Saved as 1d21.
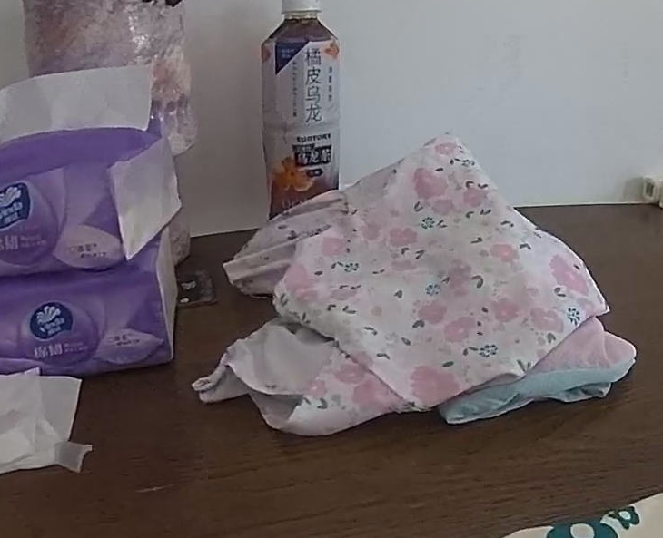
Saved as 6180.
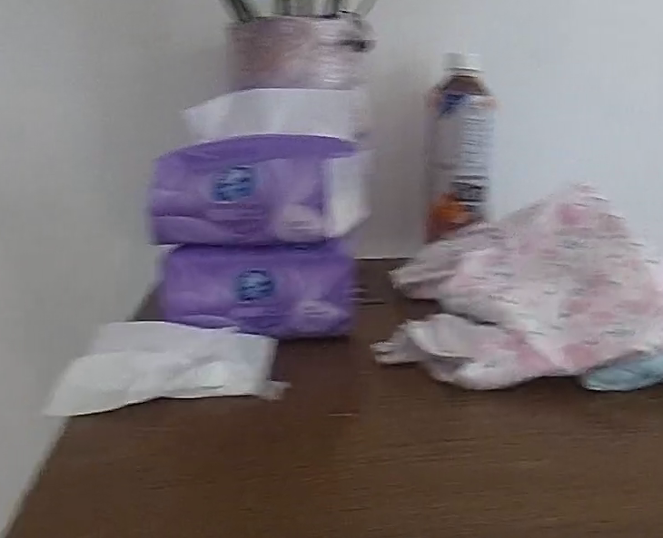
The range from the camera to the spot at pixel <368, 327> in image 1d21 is 37.6 centimeters.
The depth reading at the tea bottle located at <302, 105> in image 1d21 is 53.2 centimeters.
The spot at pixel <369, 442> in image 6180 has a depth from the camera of 29.6 centimeters.
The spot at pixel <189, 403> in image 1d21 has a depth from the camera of 36.8 centimeters.
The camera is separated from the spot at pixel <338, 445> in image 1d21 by 32.9 centimeters.
